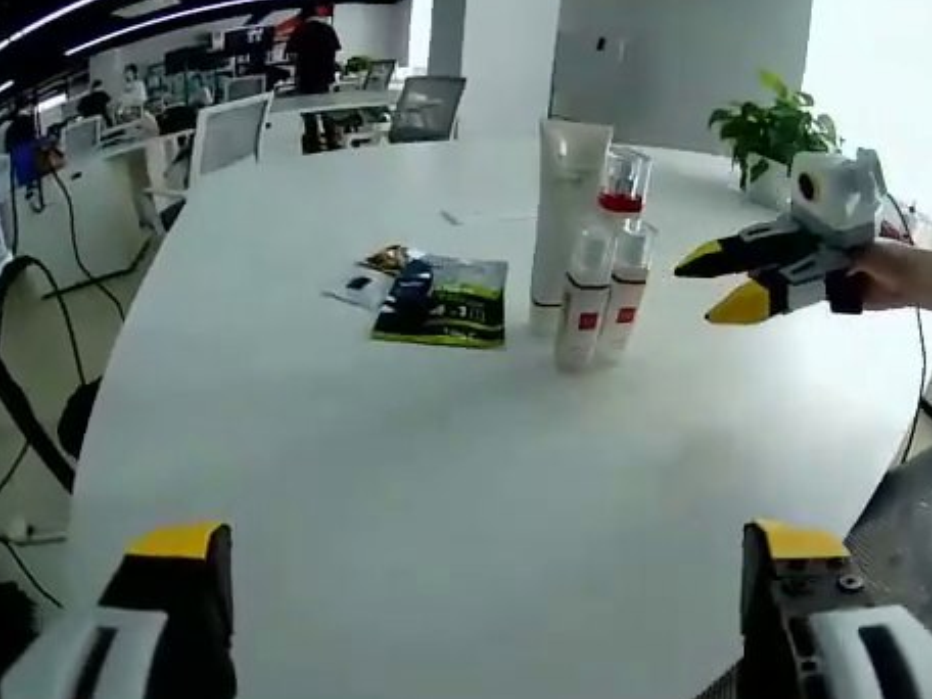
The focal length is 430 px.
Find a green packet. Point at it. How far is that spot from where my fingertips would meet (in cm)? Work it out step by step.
Where the fingertips would meet: pixel (481, 501), depth ≈ 12.4 cm
Green packet: pixel (444, 299), depth ≈ 41.8 cm
Forward = object depth - fingertip depth = 41.8 - 12.4 = 29.4 cm
Right of the fingertips ≈ -4.2 cm
Down from the fingertips ≈ -8.6 cm
Distance = sqrt(forward^2 + right^2 + down^2) = sqrt(29.4^2 + (-4.2)^2 + (-8.6)^2) = 30.9 cm
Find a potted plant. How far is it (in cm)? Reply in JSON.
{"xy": [765, 135], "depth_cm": 82.8}
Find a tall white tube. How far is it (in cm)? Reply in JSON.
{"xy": [575, 146], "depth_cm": 29.3}
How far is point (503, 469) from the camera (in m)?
0.267
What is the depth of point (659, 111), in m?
2.672
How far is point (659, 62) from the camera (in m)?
2.503
